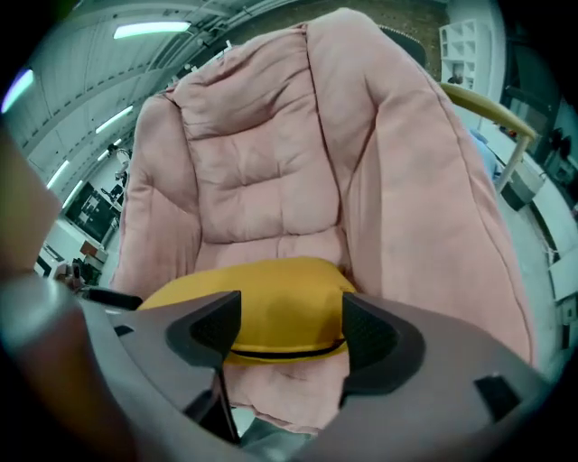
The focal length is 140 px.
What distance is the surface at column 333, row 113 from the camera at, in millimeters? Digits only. 178
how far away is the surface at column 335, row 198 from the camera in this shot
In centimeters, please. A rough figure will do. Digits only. 25
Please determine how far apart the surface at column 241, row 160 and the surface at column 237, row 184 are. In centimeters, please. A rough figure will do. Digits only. 6
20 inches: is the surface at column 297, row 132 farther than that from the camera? No.
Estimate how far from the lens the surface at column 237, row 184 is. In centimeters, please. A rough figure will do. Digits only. 32
